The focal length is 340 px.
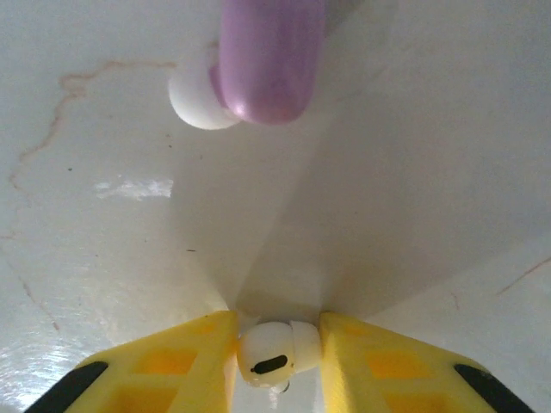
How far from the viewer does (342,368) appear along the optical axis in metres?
0.066

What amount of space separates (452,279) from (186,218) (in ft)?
0.207

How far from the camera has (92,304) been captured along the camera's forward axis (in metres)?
0.092

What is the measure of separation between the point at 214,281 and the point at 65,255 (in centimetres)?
3.7

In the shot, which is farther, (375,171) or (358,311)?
(358,311)

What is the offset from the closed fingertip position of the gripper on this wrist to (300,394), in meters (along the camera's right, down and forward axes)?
(0.008, 0.029, 0.018)

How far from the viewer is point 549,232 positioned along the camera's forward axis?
0.070 m

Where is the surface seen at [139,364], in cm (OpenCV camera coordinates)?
(-2.6, 3.0, 6.5)

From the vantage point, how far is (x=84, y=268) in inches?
3.34

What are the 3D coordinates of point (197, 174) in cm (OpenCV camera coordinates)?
(-1.5, -0.6, 6.8)

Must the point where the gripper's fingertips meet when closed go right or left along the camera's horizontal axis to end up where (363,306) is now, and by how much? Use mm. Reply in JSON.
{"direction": "right", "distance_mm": 22}

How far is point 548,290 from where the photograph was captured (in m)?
0.079

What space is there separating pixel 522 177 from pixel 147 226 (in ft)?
0.253

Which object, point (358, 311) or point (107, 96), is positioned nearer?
point (107, 96)

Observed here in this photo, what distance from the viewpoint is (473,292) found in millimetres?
81

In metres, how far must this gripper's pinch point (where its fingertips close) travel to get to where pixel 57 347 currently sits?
0.071

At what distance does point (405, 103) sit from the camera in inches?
2.26

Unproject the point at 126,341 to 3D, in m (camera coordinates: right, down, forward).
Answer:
(-0.044, 0.040, 0.101)

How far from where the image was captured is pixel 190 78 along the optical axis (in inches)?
2.01

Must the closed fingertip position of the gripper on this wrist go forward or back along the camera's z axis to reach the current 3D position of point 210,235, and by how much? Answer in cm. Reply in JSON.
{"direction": "back", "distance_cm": 1.8}

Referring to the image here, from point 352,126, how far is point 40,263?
8.2 centimetres

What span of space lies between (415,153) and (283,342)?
5.3cm

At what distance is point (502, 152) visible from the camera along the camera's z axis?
0.061m

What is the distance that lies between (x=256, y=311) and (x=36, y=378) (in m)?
0.088
